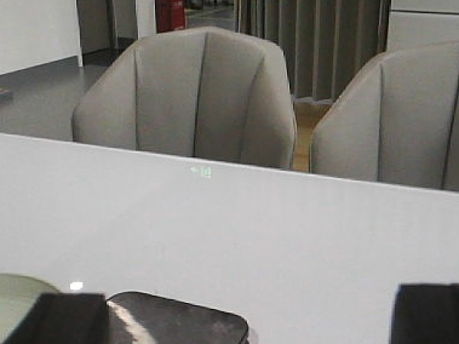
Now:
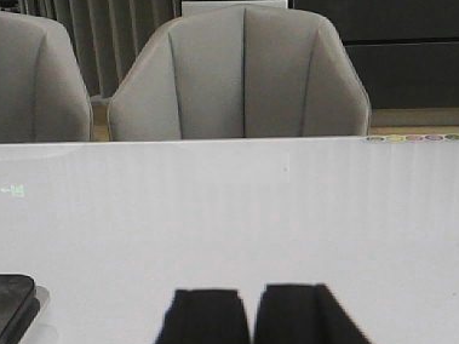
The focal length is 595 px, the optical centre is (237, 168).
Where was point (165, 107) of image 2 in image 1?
[367, 138]
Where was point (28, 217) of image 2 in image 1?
[238, 244]
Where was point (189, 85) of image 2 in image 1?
[394, 119]
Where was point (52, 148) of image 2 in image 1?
[260, 172]
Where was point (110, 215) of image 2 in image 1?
[311, 257]
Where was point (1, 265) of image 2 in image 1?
[215, 292]
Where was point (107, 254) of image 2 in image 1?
[306, 301]
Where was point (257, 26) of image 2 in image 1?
out of view
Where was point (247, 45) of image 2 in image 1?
out of view
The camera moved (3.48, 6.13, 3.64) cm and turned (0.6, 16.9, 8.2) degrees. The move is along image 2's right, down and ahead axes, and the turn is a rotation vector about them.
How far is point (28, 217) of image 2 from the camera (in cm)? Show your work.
Match in image 1: (238, 244)
Lens distortion: small
With the camera's turn undone = (238, 244) rotated by (-0.6, -16.9, -8.2) degrees = (70, 266)
Disparity in y = 266 - 217 = 49 px
Pixels from centre = 266 - 168 = 98 px
Depth = (focal length · move down - pixels from centre · move ahead) / disparity = (595 · 6.13 - 98 · 3.64) / 49 = (3647.35 - 356.72) / 49 = 3290.63 / 49 = 67.2 cm
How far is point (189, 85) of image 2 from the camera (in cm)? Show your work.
Match in image 1: (394, 119)
Lens distortion: small
With the camera's turn undone = (394, 119) rotated by (-0.6, -16.9, -8.2) degrees = (208, 118)
Disparity in y = 118 - 85 = 33 px
Pixels from centre = 118 - 168 = -50 px
Depth = (focal length · move down - pixels from centre · move ahead) / disparity = (595 · 6.13 - (-50) · 3.64) / 33 = (3647.35 - (-182)) / 33 = 3829.35 / 33 = 116.0 cm
